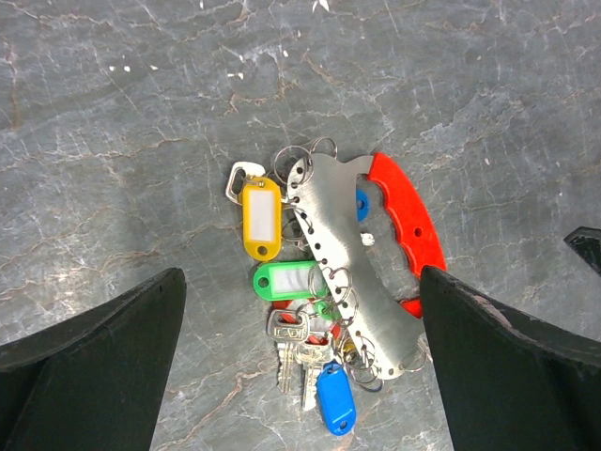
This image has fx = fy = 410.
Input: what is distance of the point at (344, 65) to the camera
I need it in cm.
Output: 25.6 cm.
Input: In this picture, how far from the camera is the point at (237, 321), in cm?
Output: 23.8 cm.
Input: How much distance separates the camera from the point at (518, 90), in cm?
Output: 30.4 cm.
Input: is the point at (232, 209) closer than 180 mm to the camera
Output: No.
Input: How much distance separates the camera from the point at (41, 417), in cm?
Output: 6.9 cm.
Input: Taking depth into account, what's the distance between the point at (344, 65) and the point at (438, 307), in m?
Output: 0.181 m.
